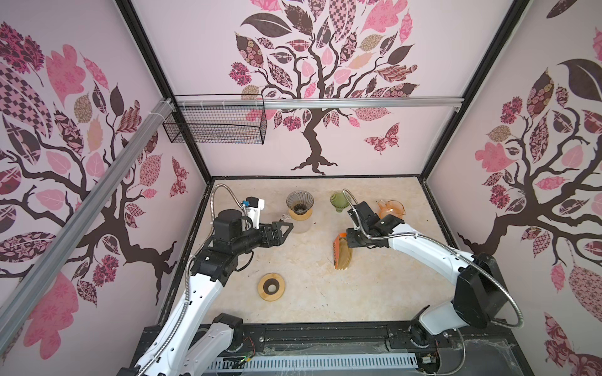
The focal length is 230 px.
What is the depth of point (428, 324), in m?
0.630
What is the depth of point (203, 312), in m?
0.472
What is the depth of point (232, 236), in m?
0.550
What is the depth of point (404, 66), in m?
0.857
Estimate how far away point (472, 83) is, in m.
0.887
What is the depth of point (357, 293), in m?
0.850
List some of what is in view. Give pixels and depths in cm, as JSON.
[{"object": "white slotted cable duct", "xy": [403, 359], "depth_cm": 72.2}, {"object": "black base rail", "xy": [289, 339], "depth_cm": 76.2}, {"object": "black wire basket", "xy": [194, 118], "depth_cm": 95.9}, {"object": "green glass dripper", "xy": [340, 200], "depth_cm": 106.8}]
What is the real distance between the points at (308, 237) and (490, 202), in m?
0.707
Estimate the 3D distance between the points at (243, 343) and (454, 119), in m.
1.204
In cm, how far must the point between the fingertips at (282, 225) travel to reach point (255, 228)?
10.8
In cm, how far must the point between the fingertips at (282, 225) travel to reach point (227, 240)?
21.9
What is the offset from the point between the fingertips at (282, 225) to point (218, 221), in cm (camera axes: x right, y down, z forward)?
-12.7, -3.5, -19.6
